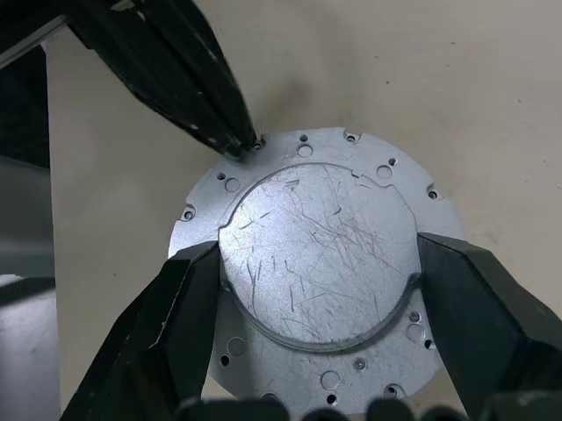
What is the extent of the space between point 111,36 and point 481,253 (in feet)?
0.345

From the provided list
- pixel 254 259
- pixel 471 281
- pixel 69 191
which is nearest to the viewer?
pixel 471 281

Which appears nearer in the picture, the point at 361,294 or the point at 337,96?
the point at 361,294

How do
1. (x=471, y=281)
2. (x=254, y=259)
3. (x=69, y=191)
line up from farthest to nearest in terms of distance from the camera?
(x=69, y=191) > (x=254, y=259) > (x=471, y=281)

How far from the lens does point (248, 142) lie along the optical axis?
109mm

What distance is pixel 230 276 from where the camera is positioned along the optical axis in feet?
0.317

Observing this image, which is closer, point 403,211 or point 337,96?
point 403,211

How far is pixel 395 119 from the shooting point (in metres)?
0.154

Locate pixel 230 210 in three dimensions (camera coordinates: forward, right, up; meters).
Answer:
(0.104, -0.014, 0.001)

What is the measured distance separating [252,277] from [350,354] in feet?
0.107

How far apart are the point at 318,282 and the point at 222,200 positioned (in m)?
0.038

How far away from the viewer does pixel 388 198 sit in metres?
0.102

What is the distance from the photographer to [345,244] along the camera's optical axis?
9.8 centimetres

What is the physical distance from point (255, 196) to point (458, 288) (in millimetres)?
58

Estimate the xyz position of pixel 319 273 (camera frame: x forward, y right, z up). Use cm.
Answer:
(9.5, 1.1, -1.7)

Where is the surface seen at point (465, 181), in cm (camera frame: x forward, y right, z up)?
(14.2, 7.7, 1.3)

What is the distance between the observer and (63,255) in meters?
0.145

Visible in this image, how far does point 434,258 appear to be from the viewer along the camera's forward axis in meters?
0.088

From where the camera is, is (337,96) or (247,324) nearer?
(247,324)

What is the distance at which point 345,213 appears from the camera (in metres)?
0.100

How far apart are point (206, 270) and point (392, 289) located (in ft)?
0.161

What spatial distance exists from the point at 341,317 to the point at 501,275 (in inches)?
1.52

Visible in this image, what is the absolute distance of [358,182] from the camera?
10.4 centimetres
